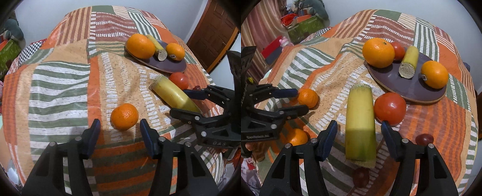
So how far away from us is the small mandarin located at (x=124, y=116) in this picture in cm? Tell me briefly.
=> Approximately 11.1 cm.
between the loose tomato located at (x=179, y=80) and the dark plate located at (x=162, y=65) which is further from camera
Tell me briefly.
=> The farther one is the dark plate.
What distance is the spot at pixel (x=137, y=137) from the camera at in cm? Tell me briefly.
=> Around 12.0 cm.
